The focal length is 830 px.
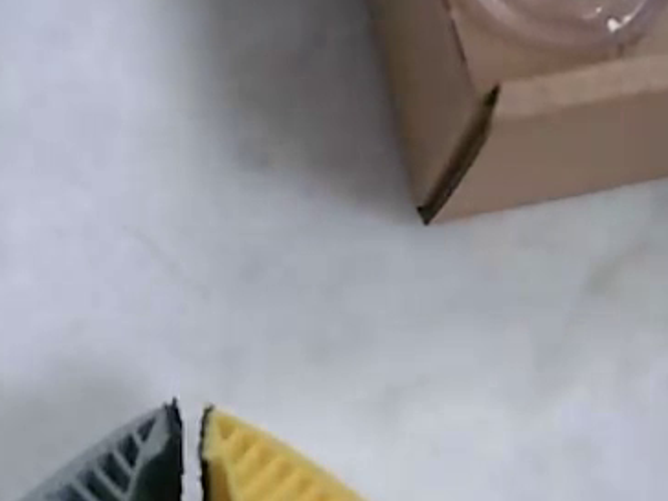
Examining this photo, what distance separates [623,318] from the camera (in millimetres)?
153

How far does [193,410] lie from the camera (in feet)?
0.479

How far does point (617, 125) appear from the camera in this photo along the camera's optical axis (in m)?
0.111

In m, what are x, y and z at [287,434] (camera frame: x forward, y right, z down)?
(0.146, -0.008, 0.033)

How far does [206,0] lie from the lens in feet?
0.530

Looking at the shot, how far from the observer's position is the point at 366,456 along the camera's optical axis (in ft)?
0.478

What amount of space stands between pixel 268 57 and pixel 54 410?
77 mm

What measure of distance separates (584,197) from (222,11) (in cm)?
7.6

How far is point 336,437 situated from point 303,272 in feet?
0.099

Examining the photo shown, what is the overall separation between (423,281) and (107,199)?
6.1 centimetres

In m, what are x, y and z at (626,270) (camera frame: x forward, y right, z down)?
(0.154, 0.051, 0.004)

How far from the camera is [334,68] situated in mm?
160

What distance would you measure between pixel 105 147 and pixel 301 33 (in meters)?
0.043

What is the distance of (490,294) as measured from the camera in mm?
152

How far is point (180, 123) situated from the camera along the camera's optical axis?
0.156 metres

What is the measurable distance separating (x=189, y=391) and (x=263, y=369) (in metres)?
0.014

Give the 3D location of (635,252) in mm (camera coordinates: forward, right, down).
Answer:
(155, 53, 1)

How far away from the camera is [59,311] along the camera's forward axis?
14.8cm
